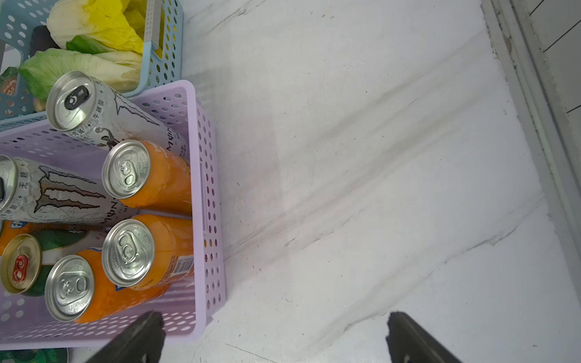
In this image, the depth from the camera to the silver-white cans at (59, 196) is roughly 22.0 cm.
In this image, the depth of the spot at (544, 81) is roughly 30.6 cm.
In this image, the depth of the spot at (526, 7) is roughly 33.0 cm.
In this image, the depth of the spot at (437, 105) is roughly 29.3 cm.
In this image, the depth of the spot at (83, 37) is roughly 32.3 cm.
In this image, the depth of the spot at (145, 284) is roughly 19.3 cm.
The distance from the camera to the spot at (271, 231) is 29.2 cm.
